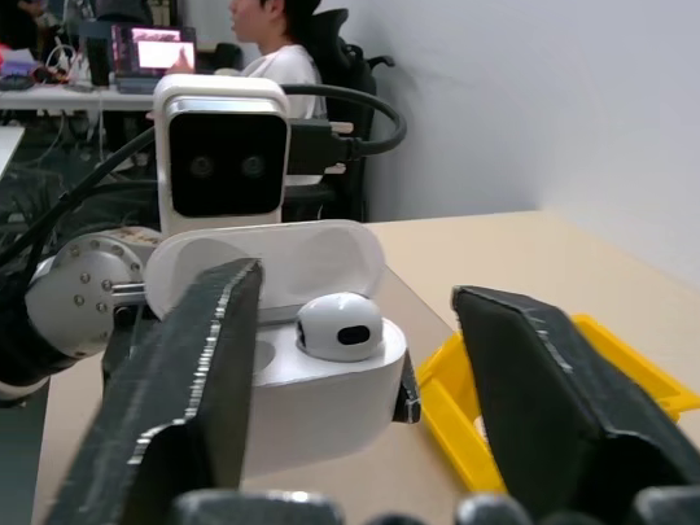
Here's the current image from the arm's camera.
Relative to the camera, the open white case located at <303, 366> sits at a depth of twelve centimetres.
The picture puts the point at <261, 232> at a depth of fourteen centimetres.
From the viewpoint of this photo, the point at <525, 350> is seven centimetres away.
